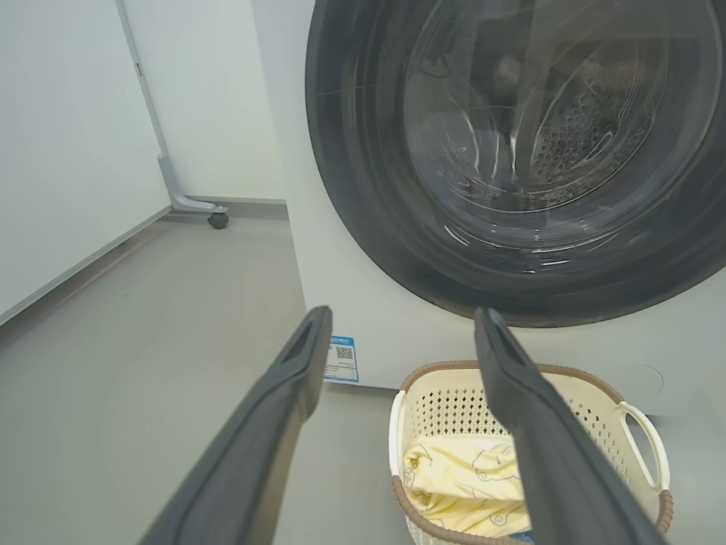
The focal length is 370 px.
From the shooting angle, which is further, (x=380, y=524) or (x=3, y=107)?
(x=3, y=107)

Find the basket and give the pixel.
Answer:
(628,425)

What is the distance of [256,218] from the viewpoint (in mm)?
1273

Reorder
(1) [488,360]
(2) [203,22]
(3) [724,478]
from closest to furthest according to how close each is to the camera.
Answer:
(1) [488,360], (3) [724,478], (2) [203,22]

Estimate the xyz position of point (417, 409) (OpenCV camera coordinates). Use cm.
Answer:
(7.5, 18.7, 50.6)

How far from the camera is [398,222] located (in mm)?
418

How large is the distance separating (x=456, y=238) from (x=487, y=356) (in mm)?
352

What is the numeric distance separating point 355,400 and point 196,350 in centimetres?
34.9

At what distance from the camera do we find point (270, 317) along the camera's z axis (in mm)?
840

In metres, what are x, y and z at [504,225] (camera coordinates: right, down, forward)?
(0.173, -0.058, 0.443)

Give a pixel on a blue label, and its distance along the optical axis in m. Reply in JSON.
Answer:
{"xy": [342, 359], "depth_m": 0.602}

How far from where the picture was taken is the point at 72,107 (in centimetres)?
90.0

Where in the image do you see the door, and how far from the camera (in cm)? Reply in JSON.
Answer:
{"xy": [363, 204], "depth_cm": 41.2}

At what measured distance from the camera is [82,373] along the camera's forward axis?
2.466 feet

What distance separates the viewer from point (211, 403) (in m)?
0.665

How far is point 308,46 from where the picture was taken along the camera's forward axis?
1.111 ft

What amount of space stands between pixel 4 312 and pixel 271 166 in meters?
0.689

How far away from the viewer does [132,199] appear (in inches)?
43.32

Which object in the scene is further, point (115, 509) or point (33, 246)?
point (33, 246)

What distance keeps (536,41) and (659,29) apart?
106 mm
